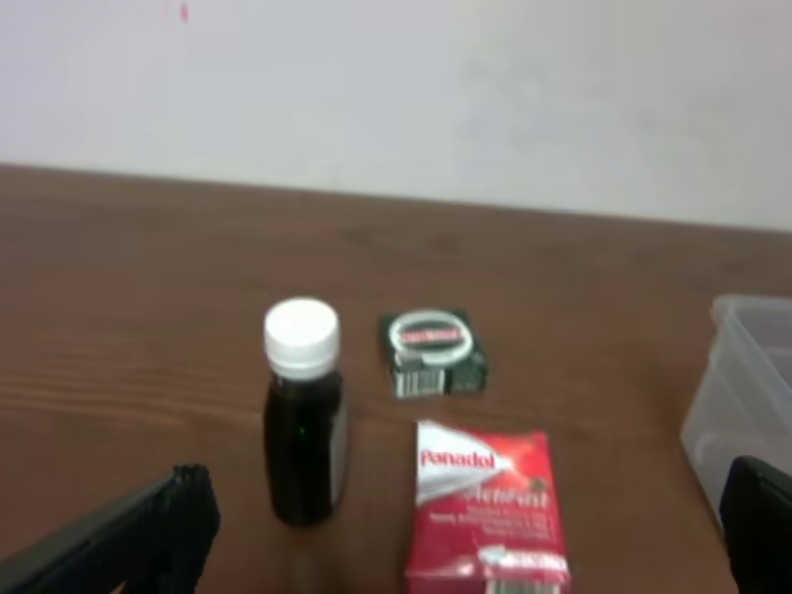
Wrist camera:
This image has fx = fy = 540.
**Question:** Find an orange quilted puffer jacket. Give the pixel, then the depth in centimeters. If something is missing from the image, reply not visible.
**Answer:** not visible

**Question:** Give a pixel on a packet, and its distance along the optical axis in centimeters. If something is missing from the image, reply not visible.
**Answer:** column 485, row 507, 24.5 centimeters

**Question:** Locate the green package with one point. If something is missing from the image, reply not visible.
**Answer:** column 431, row 353

**Question:** Looking at this photo, what's the depth of the bottle in centimeters? If something is missing from the image, reply not visible.
**Answer:** 22.3

**Question:** left or right of the jaws: the container at column 782, row 396
If something is missing from the image, reply not visible.
**Answer:** right

